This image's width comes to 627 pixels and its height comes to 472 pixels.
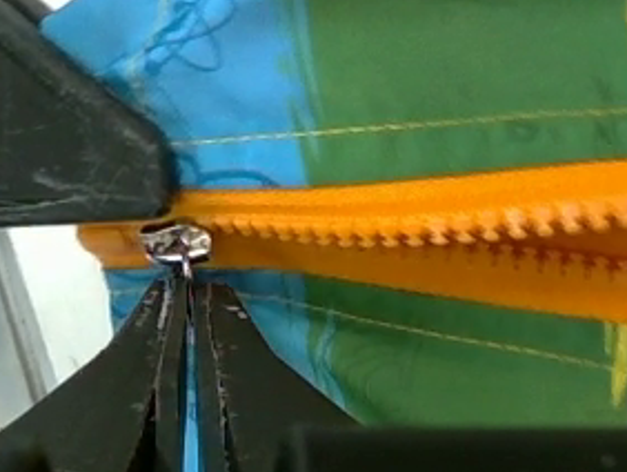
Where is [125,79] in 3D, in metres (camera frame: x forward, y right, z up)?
(0.128, -0.028, 0.024)

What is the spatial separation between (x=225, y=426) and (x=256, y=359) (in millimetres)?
18

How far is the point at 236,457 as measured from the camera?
77 millimetres

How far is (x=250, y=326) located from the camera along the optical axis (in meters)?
0.119

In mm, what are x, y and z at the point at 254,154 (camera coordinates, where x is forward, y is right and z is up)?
(137, -9, 13)

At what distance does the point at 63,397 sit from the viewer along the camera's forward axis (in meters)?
0.092

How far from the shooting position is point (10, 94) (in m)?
0.124

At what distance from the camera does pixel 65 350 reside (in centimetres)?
28.1

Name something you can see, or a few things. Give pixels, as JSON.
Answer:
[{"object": "orange zip", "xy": [488, 230]}]

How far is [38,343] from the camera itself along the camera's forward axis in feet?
0.974

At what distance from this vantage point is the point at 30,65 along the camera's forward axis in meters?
0.123

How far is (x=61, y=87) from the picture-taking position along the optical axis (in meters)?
0.124
